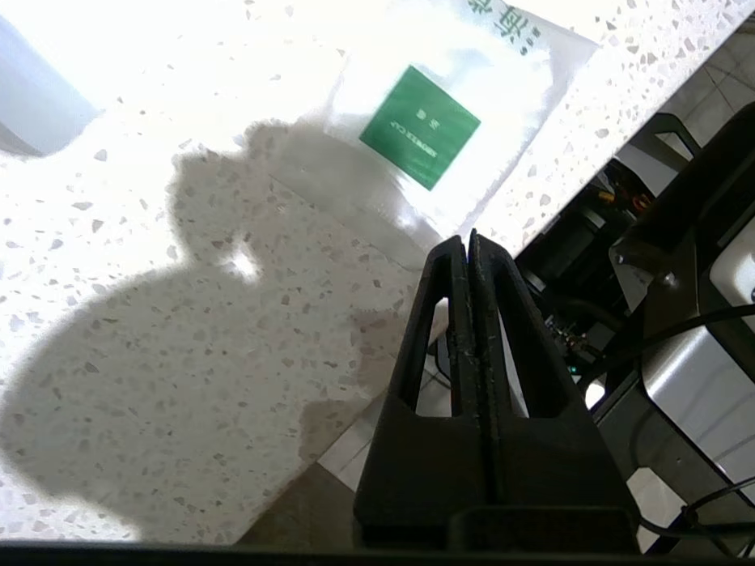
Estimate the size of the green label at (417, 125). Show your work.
Real size ~ 2.8 cm
Edges: (384, 101), (456, 154)
Apparent size = sqrt((456 - 384)**2 + (154 - 101)**2) = 89 px
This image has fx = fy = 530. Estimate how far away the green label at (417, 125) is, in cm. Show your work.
Depth = focal length * real size / apparent size = 530 * 2.8 / 89 = 16.7 cm
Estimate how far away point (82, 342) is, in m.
0.166
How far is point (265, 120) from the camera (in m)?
0.166
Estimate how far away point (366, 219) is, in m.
0.175
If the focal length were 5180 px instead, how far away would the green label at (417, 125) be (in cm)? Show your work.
Depth = focal length * real size / apparent size = 5180 * 2.8 / 89 = 163.0 cm
